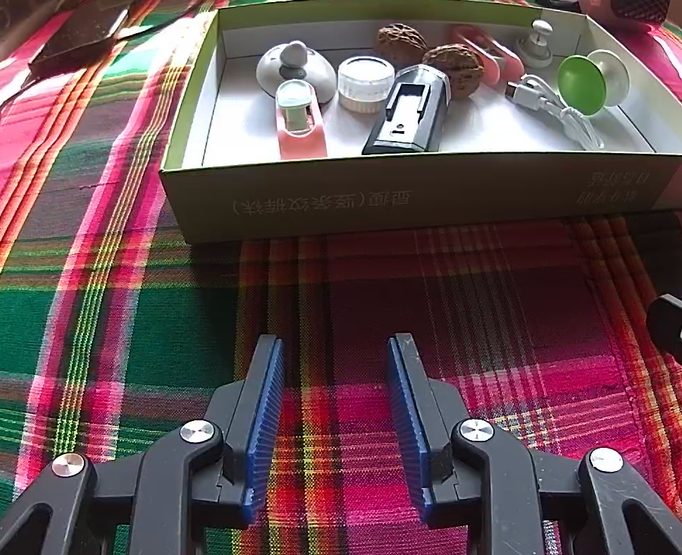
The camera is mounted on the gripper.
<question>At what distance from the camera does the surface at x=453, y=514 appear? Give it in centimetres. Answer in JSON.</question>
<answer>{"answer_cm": 6.9}</answer>
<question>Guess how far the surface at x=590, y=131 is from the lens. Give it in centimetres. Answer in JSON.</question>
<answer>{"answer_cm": 17.8}</answer>
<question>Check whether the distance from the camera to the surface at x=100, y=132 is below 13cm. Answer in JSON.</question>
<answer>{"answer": false}</answer>
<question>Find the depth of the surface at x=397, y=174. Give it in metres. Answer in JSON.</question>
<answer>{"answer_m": 0.134}</answer>
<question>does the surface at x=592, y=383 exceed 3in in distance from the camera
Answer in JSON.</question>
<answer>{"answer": true}</answer>
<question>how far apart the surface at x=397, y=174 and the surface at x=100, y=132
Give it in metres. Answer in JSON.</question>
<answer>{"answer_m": 0.167}</answer>
